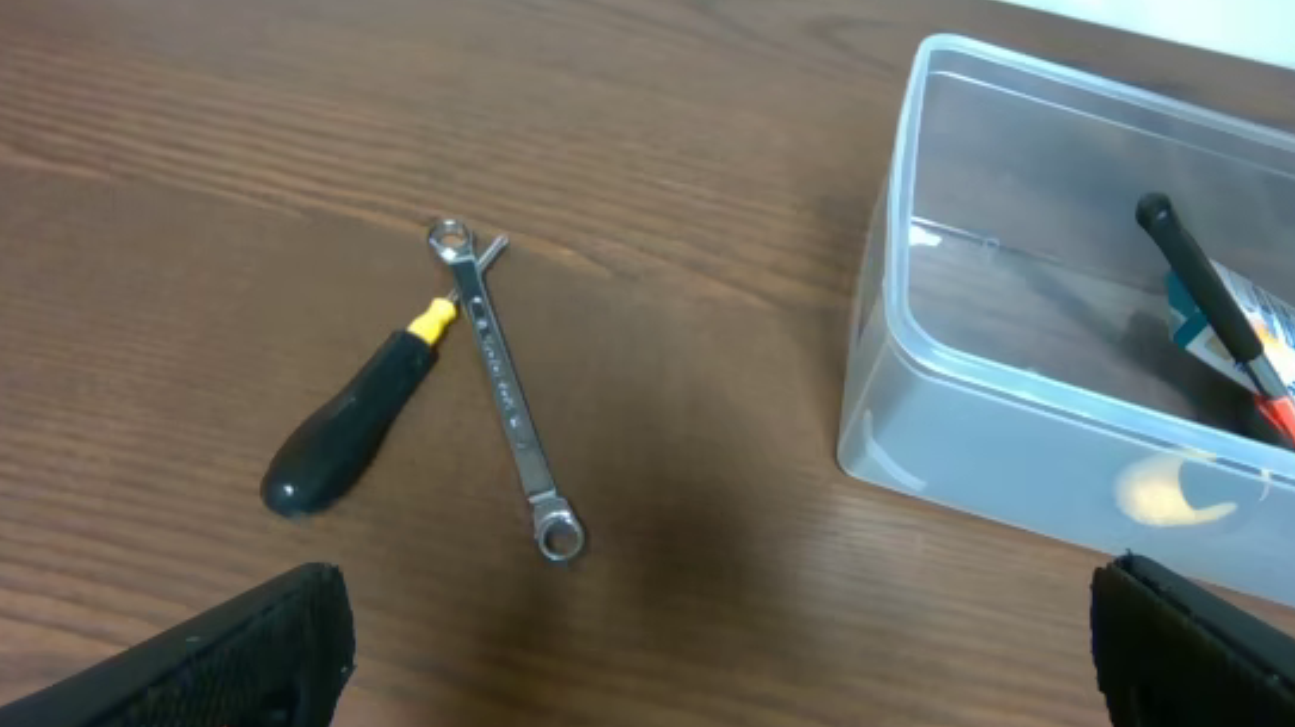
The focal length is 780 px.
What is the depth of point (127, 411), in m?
0.272
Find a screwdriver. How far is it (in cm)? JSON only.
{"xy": [325, 456], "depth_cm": 26.0}
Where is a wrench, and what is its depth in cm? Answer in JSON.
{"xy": [559, 527], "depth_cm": 27.4}
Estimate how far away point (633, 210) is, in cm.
38.1
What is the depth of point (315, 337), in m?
0.305
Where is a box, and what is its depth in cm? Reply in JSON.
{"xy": [1036, 413], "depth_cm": 23.2}
